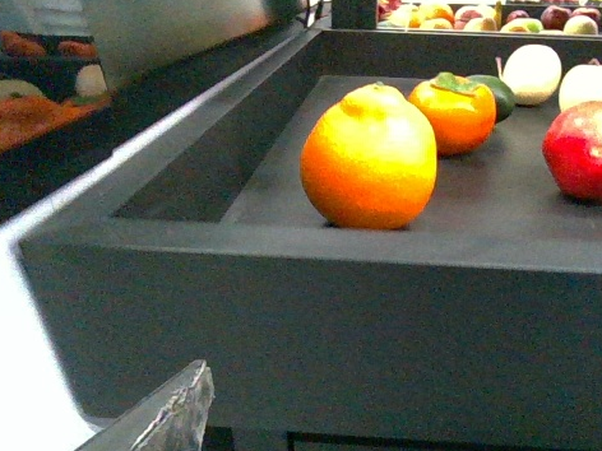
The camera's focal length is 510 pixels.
distance from fingertips to the orange at (x=369, y=156): 0.20 meters.
